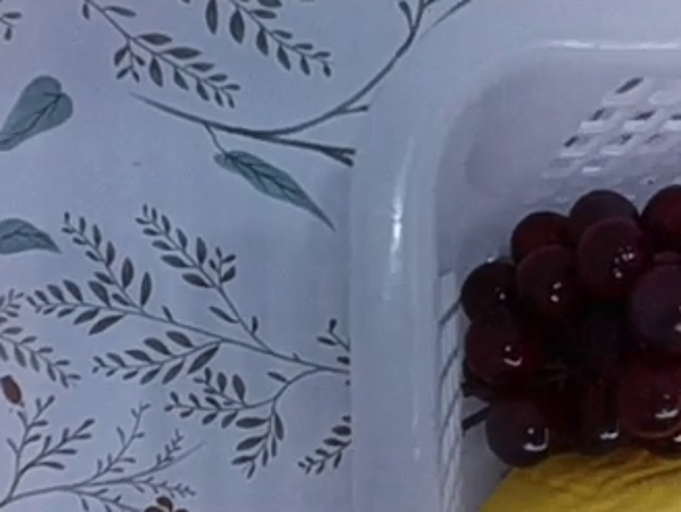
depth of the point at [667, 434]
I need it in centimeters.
about 14.7 cm
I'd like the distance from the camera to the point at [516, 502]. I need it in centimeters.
about 17.4 cm
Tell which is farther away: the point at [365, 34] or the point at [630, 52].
the point at [365, 34]
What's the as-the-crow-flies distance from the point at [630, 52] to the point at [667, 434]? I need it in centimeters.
about 8.8 cm
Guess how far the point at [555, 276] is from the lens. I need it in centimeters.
about 17.2 cm
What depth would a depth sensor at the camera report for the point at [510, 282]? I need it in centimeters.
about 18.7 cm
